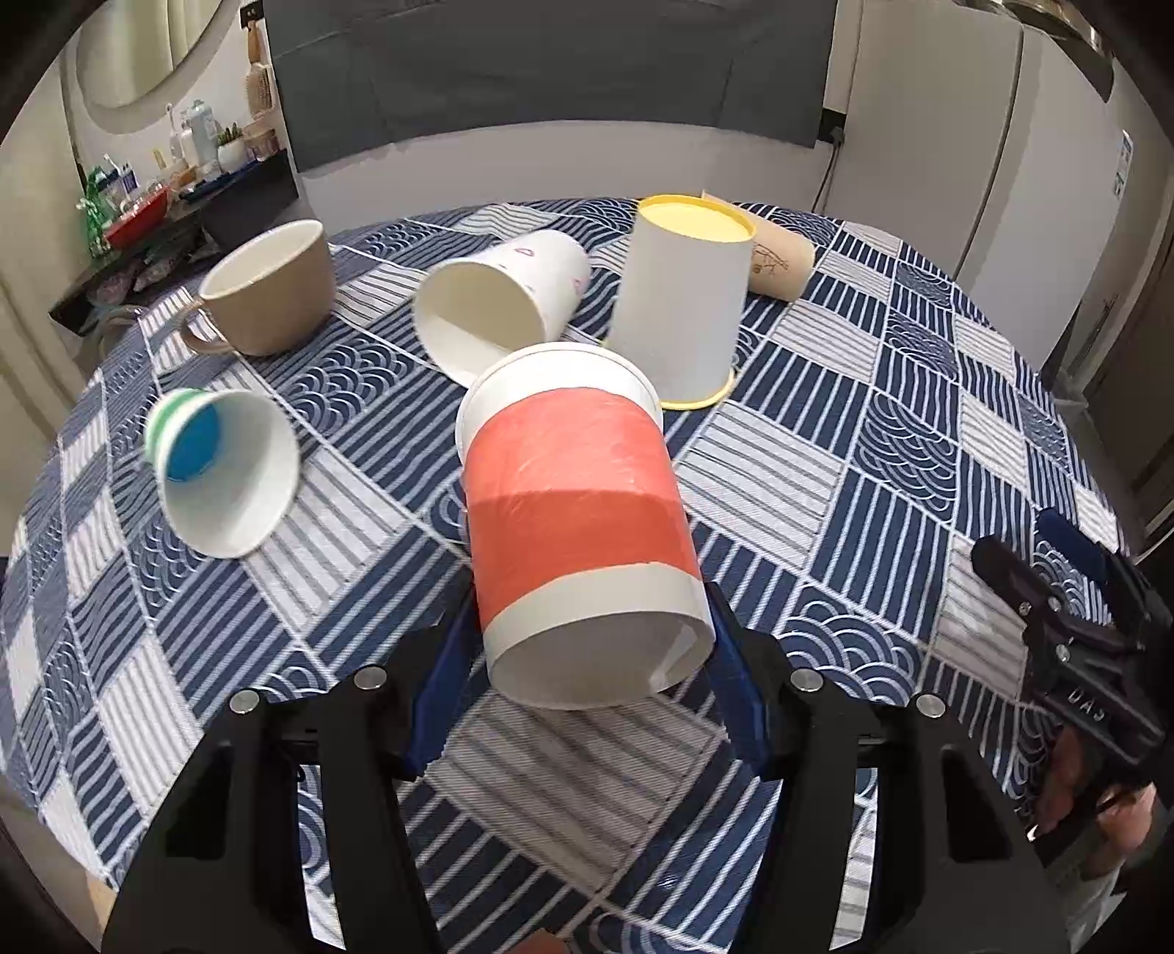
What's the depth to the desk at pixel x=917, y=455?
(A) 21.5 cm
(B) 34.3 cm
(A)
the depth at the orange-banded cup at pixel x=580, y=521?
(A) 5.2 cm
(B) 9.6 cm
(B)
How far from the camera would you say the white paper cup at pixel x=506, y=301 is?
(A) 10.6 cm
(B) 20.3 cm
(B)
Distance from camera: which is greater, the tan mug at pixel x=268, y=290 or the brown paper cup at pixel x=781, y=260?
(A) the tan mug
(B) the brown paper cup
(B)
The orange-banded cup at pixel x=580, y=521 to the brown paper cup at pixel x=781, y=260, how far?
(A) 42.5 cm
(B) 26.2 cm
(B)
